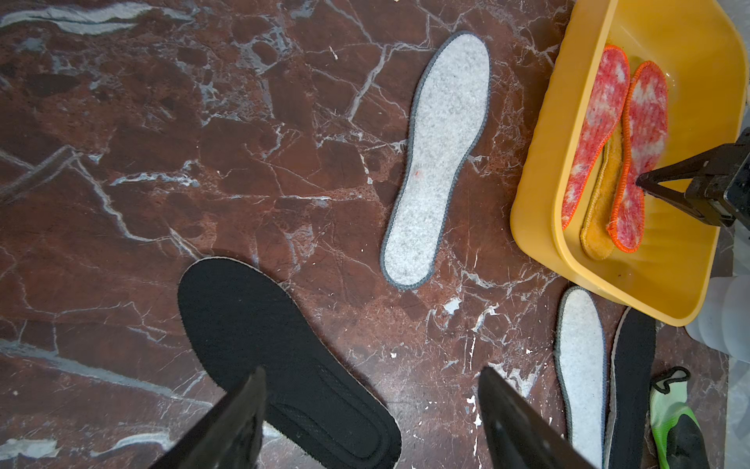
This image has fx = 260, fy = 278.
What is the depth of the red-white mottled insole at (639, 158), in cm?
32.7
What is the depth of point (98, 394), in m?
0.186
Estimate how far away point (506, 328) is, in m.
0.299
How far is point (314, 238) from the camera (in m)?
0.234
